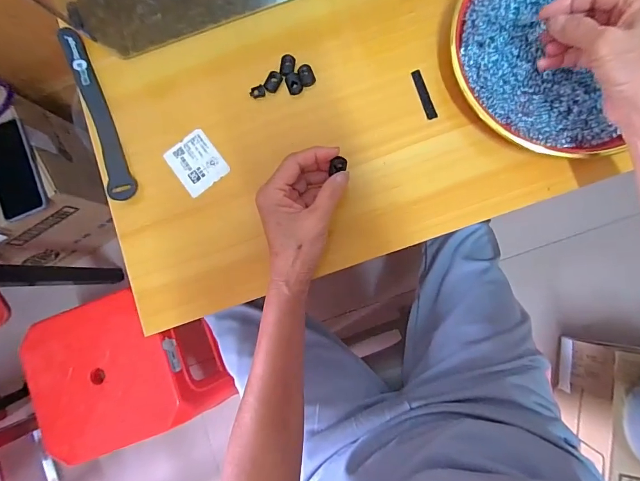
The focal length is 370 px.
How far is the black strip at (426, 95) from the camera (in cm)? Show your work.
Edges: (414, 70), (433, 119)
Real size: about 5.3 cm
Size in pixels = sqrt((433 - 414)^2 + (119 - 70)^2) = 53 px
Distance = focal length * real size / size in pixels = 370 * 5.3 / 53 = 37.0 cm
